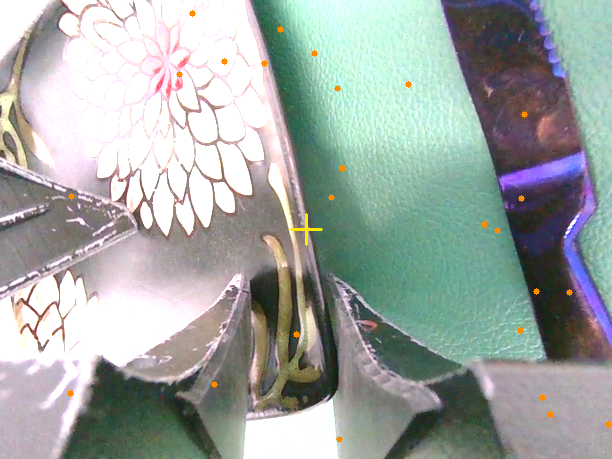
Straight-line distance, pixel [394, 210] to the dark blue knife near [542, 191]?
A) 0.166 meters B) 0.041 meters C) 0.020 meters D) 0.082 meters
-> B) 0.041 meters
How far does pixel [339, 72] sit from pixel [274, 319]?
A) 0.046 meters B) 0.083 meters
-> B) 0.083 meters
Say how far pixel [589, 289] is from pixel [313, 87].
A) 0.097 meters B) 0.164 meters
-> A) 0.097 meters
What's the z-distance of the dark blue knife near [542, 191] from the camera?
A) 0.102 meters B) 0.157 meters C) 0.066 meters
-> A) 0.102 meters
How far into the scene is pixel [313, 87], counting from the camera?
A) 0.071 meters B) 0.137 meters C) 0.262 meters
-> B) 0.137 meters
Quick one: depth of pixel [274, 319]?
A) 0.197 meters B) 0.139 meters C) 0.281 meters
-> B) 0.139 meters
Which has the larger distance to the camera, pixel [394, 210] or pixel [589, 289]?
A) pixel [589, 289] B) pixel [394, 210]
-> B) pixel [394, 210]
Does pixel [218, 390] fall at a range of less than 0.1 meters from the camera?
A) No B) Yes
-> B) Yes
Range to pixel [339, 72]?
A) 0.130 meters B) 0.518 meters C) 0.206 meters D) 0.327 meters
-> A) 0.130 meters
